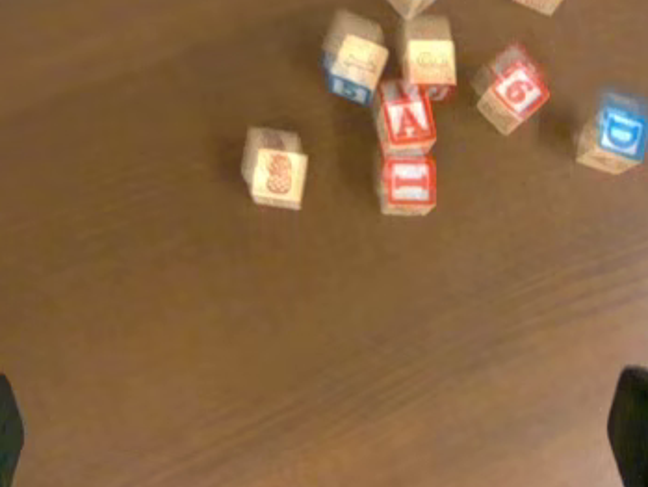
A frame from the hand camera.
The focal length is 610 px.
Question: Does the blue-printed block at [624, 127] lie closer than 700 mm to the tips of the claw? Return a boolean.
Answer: True

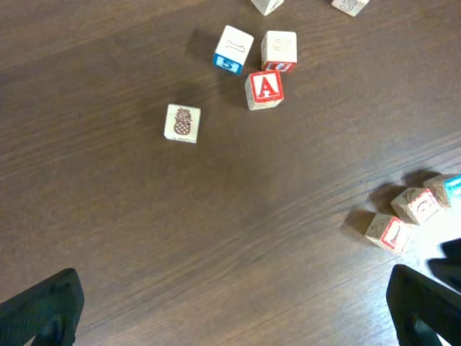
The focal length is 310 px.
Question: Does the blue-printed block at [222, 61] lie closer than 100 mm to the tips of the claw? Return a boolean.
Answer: False

